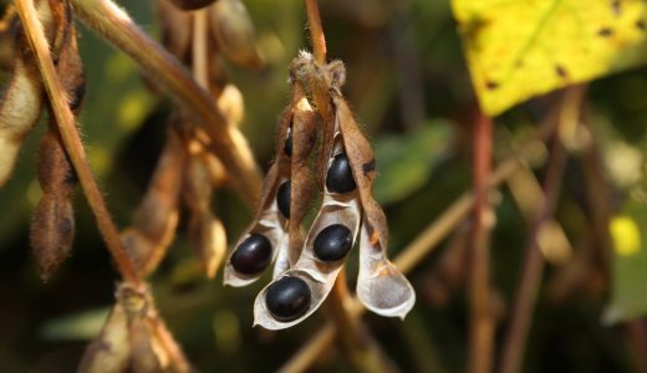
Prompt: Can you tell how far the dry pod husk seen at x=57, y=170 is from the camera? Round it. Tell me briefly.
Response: Looks like 32 centimetres.

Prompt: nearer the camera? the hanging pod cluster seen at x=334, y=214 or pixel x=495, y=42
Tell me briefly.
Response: That's the hanging pod cluster seen at x=334, y=214.

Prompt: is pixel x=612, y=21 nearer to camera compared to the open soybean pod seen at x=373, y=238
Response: No

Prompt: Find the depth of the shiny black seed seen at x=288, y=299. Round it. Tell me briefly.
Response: It's roughly 31 centimetres from the lens.

